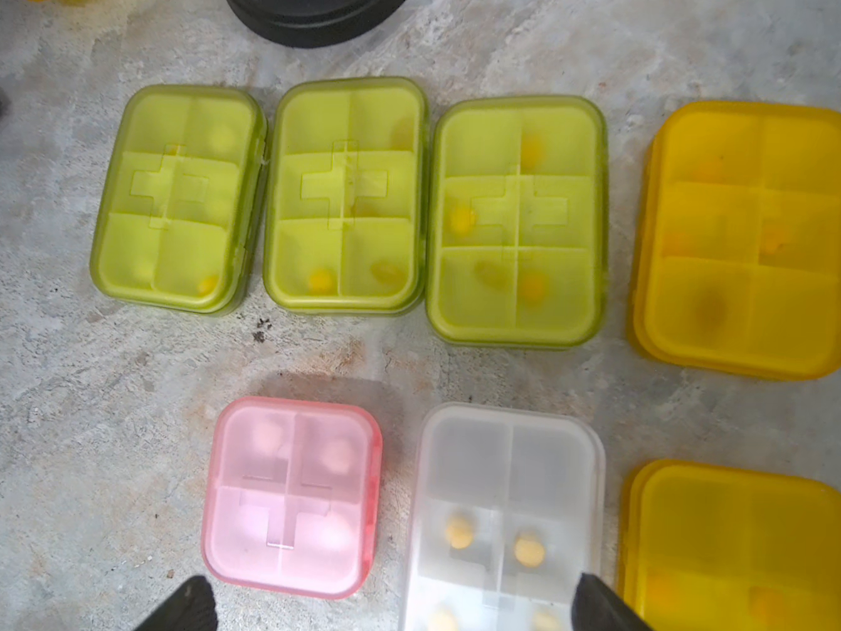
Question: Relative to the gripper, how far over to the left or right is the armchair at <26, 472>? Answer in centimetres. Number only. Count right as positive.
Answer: no armchair in this image

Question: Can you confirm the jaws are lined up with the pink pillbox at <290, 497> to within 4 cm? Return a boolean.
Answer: false

